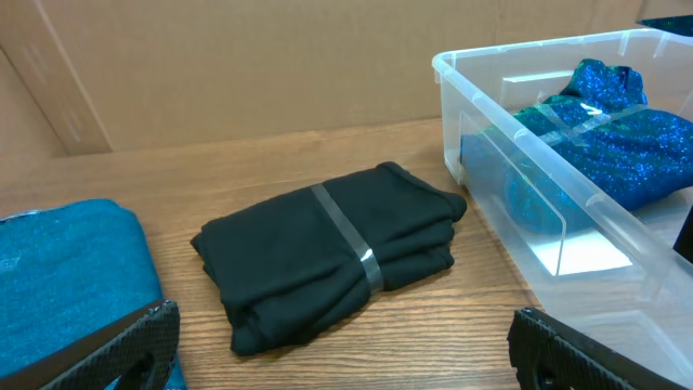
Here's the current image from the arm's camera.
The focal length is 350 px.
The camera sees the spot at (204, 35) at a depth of 53.3 centimeters.
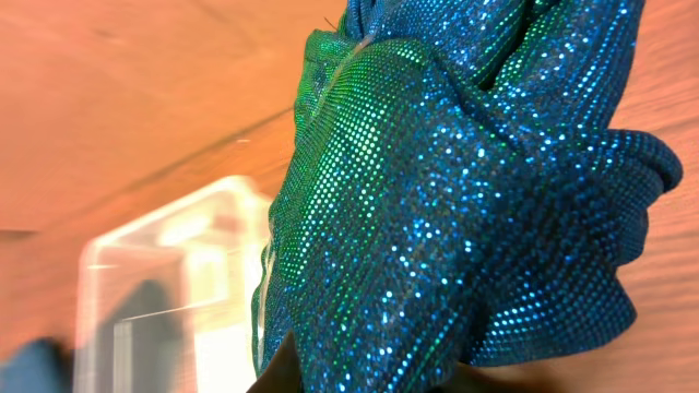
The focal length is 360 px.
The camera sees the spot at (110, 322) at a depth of 43.2 centimeters.
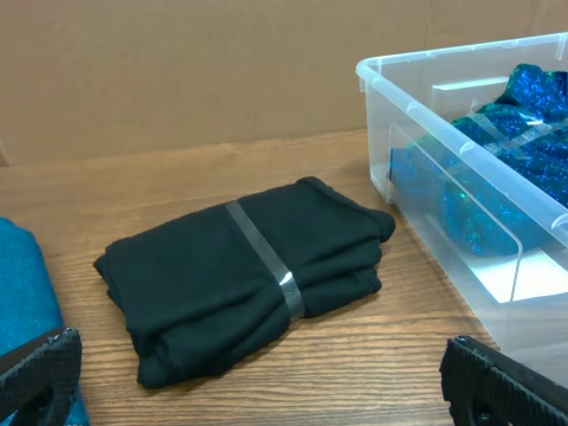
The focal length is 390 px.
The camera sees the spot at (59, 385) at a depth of 8.3 centimeters.
